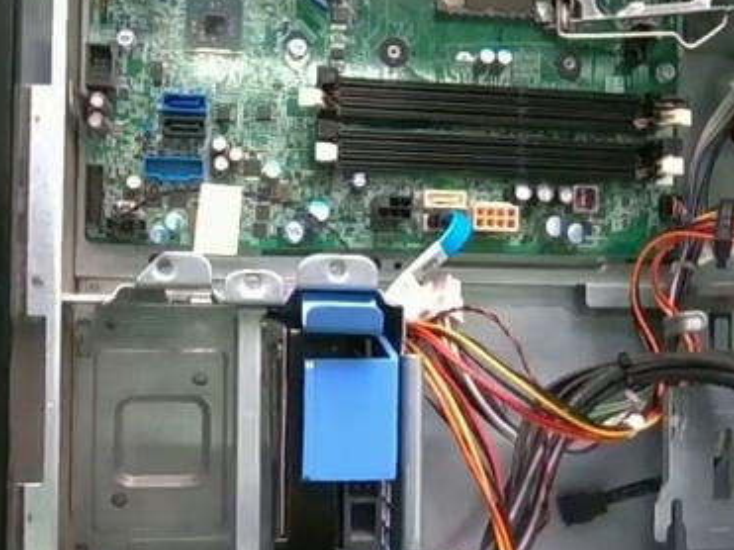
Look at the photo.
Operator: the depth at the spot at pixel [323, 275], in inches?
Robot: 6.5 inches
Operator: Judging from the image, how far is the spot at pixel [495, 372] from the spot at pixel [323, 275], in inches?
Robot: 4.2 inches
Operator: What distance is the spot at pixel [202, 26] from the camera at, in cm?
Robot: 30.2 centimeters
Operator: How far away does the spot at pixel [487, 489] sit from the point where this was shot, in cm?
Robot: 25.6 centimeters
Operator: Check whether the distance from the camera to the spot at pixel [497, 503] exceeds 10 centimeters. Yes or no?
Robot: yes
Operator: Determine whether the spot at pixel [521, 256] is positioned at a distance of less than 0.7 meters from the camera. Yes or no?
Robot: yes
